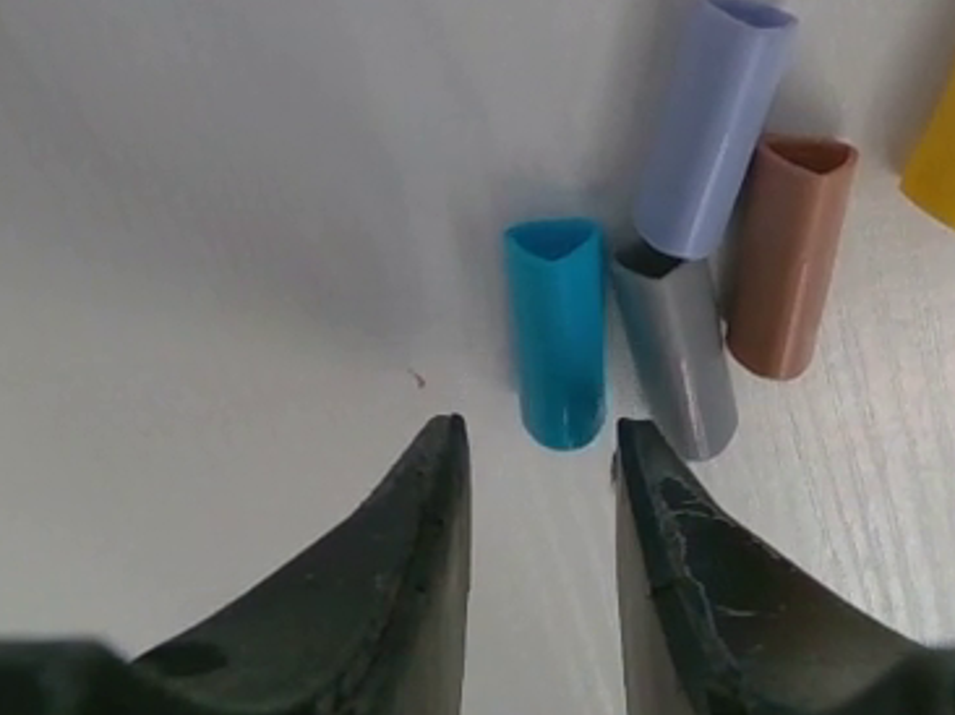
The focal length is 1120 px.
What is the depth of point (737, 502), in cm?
17.0
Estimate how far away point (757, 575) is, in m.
0.091
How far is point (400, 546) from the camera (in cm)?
9.8
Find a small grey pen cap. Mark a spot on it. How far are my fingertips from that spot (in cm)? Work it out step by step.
Where the fingertips would meet: pixel (544, 438), depth ≈ 14.9 cm
Small grey pen cap: pixel (661, 288), depth ≈ 14.1 cm
Forward = object depth - fingertip depth = 14.1 - 14.9 = -0.8 cm
Right of the fingertips ≈ 1.5 cm
Down from the fingertips ≈ -2.0 cm
Distance = √(forward² + right² + down²) = √((-0.8)² + 1.5² + (-2.0)²) = 2.6 cm
